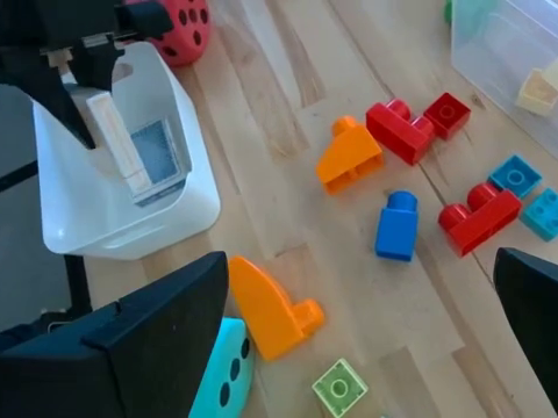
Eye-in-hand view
Q1. Is the orange block located at column 351, row 151 down or up from the small green tile, going by the image?
A1. up

Q2. I need to know whether the orange block located at column 351, row 151 is too wide for fingers that open to 100 millimetres. Is it? (yes/no)
A2. no

Q3. For the blue block located at column 395, row 224 to end up horizontally centred in the image, which way sideways does it need to move?
A3. left

Q4. The orange block located at column 351, row 151 remains still. In the picture, must the blue block located at column 395, row 224 travel down or up to get to it?
A4. up

